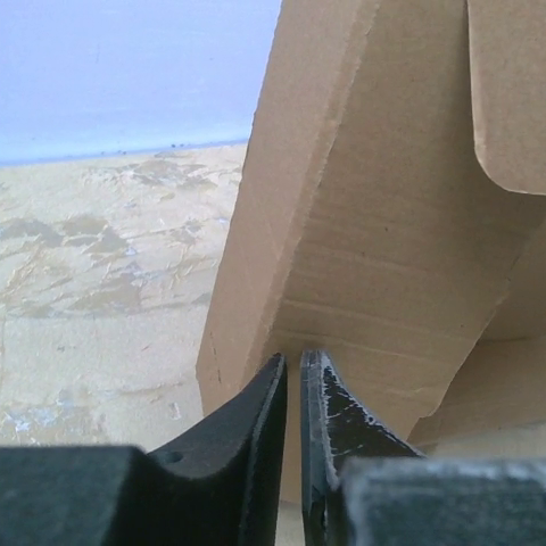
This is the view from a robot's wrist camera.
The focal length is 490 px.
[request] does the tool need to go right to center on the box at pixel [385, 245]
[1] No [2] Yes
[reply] 2
